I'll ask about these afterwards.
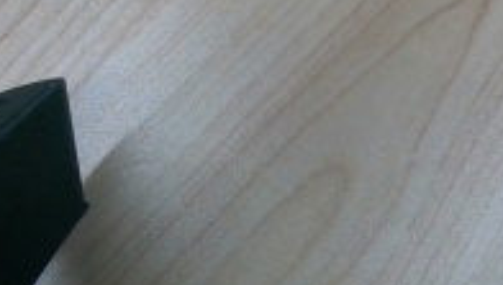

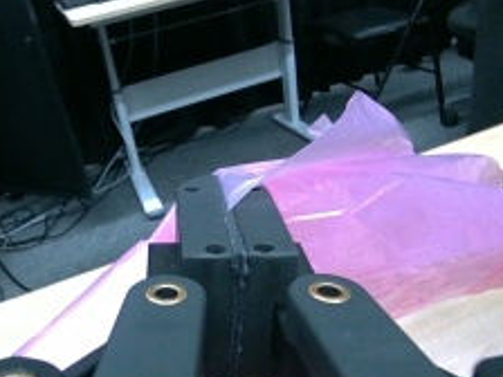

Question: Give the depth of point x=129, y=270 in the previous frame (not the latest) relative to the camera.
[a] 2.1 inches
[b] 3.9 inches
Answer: [b]

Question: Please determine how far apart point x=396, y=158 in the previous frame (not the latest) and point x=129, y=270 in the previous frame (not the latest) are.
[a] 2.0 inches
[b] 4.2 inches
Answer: [a]

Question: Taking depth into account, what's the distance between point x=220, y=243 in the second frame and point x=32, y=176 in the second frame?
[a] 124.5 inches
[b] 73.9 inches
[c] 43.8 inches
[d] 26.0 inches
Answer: [b]

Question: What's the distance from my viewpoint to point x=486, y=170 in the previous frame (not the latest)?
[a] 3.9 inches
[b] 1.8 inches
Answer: [a]

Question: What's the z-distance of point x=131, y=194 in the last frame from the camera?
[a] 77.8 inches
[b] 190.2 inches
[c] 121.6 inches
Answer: [a]

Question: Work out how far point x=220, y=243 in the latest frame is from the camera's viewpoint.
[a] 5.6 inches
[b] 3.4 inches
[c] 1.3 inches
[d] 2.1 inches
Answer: [b]

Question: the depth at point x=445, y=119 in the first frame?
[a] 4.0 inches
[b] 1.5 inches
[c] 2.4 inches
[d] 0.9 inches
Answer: [a]

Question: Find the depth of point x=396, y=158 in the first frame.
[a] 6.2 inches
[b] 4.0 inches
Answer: [b]

